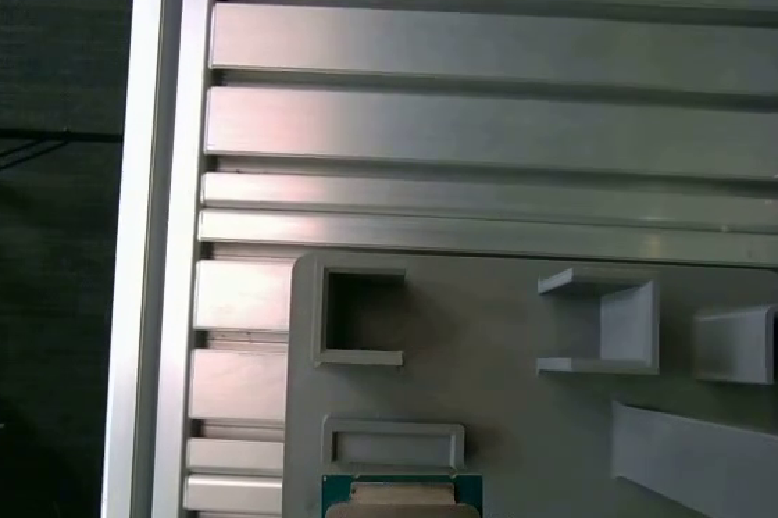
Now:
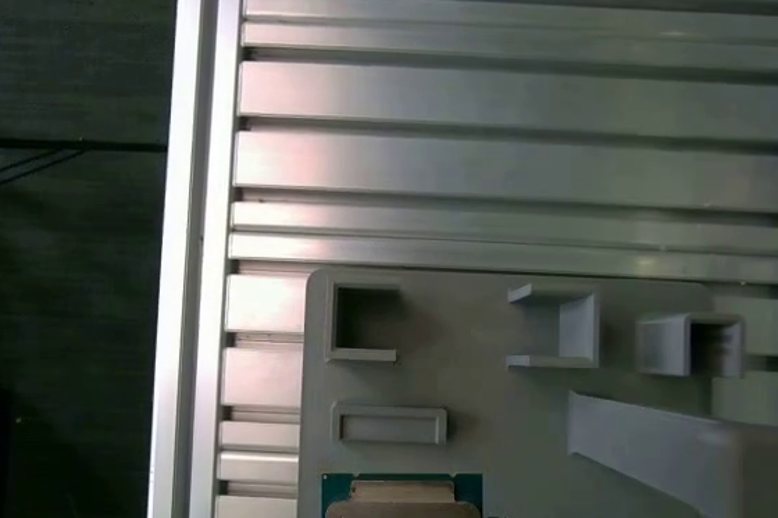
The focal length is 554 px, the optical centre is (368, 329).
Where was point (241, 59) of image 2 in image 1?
[214, 0]
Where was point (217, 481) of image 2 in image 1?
[183, 511]
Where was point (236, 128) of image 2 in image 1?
[208, 83]
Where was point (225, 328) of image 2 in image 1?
[194, 325]
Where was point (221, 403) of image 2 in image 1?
[189, 416]
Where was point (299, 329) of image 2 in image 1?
[283, 327]
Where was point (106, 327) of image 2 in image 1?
[93, 327]
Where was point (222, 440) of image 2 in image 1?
[190, 462]
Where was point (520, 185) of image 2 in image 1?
[551, 152]
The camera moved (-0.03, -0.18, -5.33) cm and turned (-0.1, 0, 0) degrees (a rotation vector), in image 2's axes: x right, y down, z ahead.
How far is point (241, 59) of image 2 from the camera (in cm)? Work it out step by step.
In image 1: (214, 0)
Lens distortion: small
Corrected for the turn = (214, 0) rotated by (0.1, 0, 0) degrees = (214, -1)
Parallax in y = -1 - 59 = -60 px
Pixels from centre = -1 - 329 = -330 px
Depth = (focal length * move down - pixels from centre * move ahead) / parallax = (554 * (-0.18) - (-330) * (-5.33)) / (-60) = (-99.72 - 1758.9) / (-60) = -1858.62 / (-60) = 31.0 cm
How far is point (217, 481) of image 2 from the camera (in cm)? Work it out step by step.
In image 1: (183, 511)
Lens distortion: small
Corrected for the turn = (183, 511) rotated by (0.1, 0, 0) degrees = (183, 510)
Parallax in x = 183 - 217 = -34 px
Pixels from centre = 183 - 368 = -185 px
Depth = (focal length * move right - pixels from centre * move ahead) / parallax = (554 * (-0.03) - (-185) * (-5.33)) / (-34) = (-16.62 - 986.05) / (-34) = -1002.67 / (-34) = 29.5 cm
